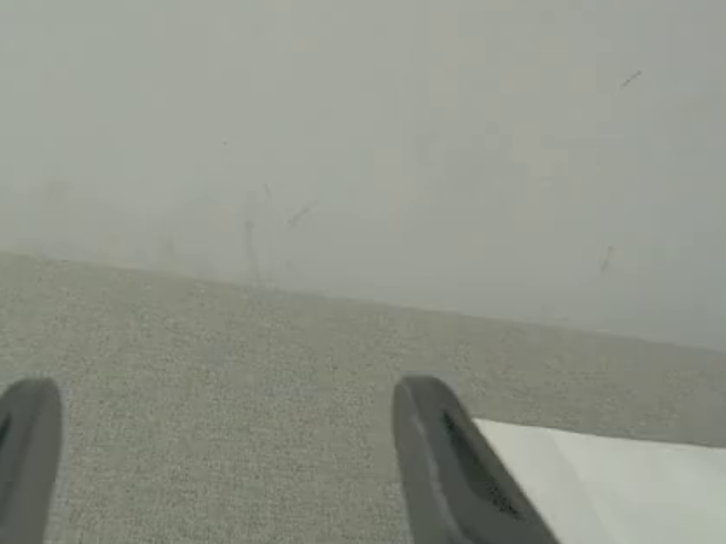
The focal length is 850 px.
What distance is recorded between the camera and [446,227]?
0.632 m

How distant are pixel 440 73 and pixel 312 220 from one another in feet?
0.449

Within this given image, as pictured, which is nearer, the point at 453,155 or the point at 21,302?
the point at 21,302

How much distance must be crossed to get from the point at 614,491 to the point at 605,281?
1.208ft

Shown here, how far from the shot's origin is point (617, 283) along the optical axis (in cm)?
66.4

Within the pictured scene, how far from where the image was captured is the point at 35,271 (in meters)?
0.449

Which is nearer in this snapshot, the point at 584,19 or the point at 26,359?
the point at 26,359

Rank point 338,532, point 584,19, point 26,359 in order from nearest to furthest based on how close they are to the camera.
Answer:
1. point 338,532
2. point 26,359
3. point 584,19

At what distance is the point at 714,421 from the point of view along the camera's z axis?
39.3 centimetres

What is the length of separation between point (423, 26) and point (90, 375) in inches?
12.87

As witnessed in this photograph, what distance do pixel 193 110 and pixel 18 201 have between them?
0.149 m

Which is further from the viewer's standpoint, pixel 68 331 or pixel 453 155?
pixel 453 155

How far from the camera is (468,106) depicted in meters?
0.591

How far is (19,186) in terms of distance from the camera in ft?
1.952

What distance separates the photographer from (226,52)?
56.1cm

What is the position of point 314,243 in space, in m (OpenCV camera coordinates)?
(-0.038, -0.021, 0.632)

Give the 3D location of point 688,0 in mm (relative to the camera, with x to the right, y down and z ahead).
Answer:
(204, -172, 568)

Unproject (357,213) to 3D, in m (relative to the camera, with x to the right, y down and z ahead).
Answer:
(-0.006, -0.042, 0.623)

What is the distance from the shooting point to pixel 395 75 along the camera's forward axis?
577mm

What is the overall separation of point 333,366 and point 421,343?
0.052m

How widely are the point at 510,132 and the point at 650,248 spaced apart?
14.3cm

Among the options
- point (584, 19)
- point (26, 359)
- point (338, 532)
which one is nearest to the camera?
point (338, 532)

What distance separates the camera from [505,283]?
0.657 metres
